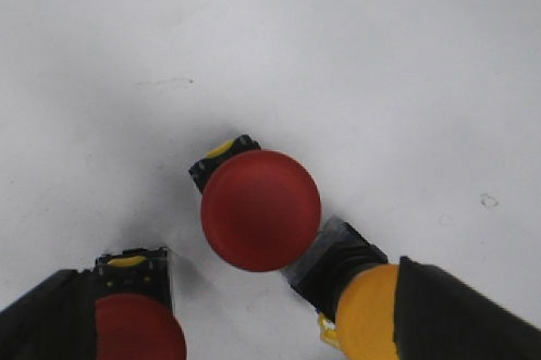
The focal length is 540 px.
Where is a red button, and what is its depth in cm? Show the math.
Position in the image: (261, 202)
Edge pixels: (217, 253), (303, 168)
Span in pixels = √((303 - 217)² + (253 - 168)²) = 121 px
Physical span ≈ 3.9 cm
Distance from the camera = focal length · physical span / span in pixels = 540 · 3.9 / 121 = 17.4 cm
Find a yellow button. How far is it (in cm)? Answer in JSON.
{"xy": [366, 307], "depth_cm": 17.8}
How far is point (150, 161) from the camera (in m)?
0.236
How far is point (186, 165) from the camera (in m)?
0.238
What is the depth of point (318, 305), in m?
0.216
